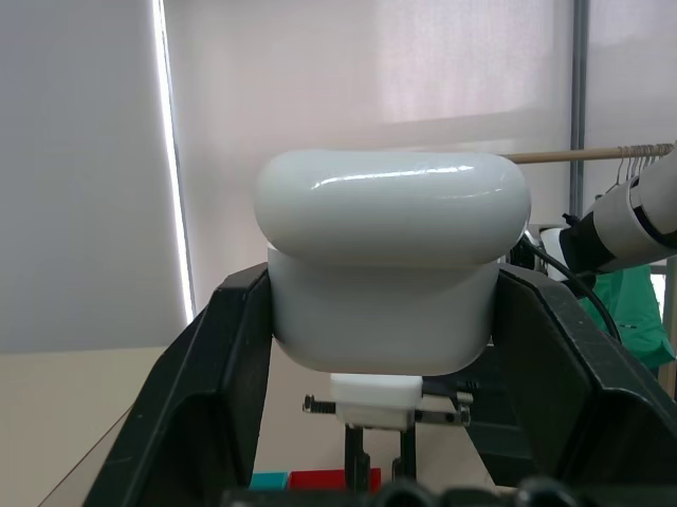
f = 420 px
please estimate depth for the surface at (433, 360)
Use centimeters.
The surface at (433, 360) sits about 9.2 cm away.

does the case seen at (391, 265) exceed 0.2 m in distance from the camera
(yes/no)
No

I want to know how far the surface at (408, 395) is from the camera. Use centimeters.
21.5 cm or so.

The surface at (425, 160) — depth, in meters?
Close to 0.076 m.

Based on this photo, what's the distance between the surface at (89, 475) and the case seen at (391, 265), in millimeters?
~414 mm

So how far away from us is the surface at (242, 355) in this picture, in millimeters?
It's roughly 67 mm from the lens.

